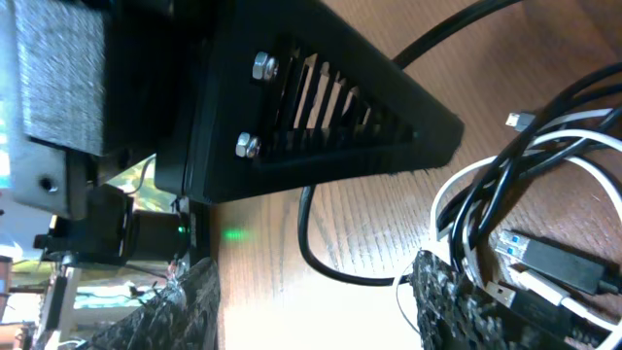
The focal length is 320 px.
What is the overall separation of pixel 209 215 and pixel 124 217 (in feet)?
0.332

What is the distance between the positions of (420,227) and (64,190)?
0.586 feet

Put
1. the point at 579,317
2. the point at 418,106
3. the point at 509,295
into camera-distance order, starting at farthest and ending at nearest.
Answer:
the point at 509,295, the point at 579,317, the point at 418,106

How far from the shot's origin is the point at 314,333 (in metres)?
0.241

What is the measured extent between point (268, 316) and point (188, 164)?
0.245 m

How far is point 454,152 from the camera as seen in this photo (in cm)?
9.4

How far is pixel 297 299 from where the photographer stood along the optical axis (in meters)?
0.262

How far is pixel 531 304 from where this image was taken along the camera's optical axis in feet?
0.465

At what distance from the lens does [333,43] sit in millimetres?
76

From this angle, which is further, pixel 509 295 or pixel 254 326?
pixel 254 326

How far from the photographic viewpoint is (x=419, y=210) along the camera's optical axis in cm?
19.7

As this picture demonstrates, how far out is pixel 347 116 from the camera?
0.089m

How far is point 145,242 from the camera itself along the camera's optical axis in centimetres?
36.7

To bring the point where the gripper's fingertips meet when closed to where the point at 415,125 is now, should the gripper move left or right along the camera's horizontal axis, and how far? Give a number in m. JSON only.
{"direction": "right", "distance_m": 0.030}

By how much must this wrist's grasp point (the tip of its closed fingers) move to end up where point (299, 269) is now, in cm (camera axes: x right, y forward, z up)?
(-0.7, 17.3, -4.7)

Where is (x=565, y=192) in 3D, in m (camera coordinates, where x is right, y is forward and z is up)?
(0.118, 0.144, -0.009)

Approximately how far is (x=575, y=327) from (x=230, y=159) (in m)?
0.155

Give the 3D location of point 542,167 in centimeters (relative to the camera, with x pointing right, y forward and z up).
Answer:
(11.3, 15.1, 0.3)

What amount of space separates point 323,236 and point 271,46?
0.200 metres

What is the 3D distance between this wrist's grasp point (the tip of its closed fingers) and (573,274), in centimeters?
11.9

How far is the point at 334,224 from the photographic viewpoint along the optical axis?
0.249 metres

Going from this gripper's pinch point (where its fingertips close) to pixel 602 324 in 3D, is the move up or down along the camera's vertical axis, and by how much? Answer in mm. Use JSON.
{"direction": "down", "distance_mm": 25}

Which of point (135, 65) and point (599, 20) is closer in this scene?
point (135, 65)

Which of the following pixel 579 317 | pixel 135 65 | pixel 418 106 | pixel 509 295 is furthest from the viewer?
pixel 509 295

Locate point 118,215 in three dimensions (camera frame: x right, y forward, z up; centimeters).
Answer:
(-21.0, 34.6, -4.6)

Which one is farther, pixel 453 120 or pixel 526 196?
pixel 526 196

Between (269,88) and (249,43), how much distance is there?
1.2 cm
